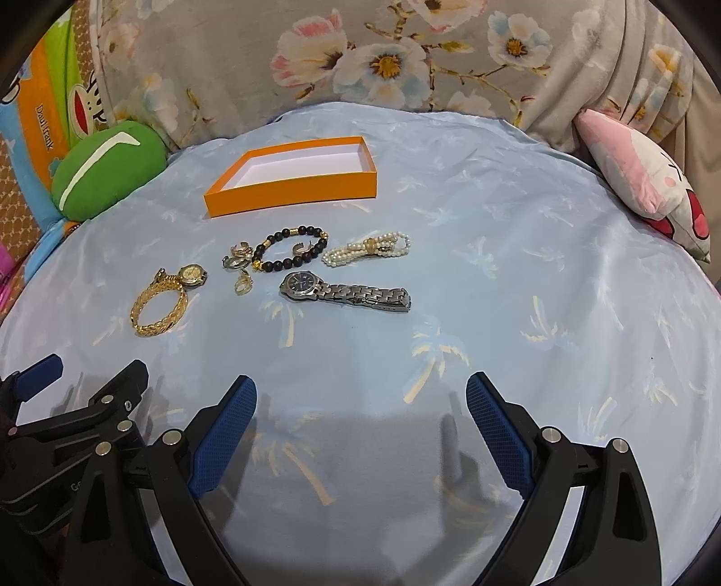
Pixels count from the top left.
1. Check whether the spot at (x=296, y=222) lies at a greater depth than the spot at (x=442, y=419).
yes
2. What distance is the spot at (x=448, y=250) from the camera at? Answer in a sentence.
It's about 22.6 cm away.
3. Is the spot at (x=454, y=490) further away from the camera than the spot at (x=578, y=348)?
no
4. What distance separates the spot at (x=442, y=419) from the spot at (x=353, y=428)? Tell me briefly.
Approximately 4.5 cm.
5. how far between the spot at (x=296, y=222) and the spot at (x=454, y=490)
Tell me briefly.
approx 26.3 cm
